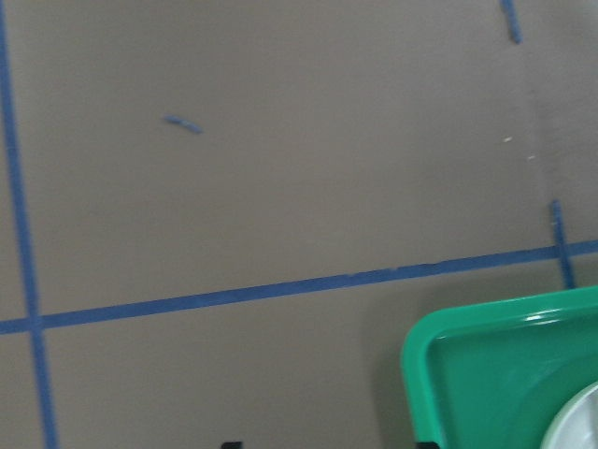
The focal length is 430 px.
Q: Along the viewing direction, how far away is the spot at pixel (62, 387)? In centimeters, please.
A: 31.3 cm
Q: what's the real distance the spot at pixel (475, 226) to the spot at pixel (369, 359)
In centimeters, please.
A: 13.1 cm
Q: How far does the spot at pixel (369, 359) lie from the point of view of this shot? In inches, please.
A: 12.9 in
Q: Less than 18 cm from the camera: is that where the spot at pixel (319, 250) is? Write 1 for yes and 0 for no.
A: 0
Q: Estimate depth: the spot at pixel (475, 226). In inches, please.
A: 13.3 in
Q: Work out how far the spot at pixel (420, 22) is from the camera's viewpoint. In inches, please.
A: 13.9 in
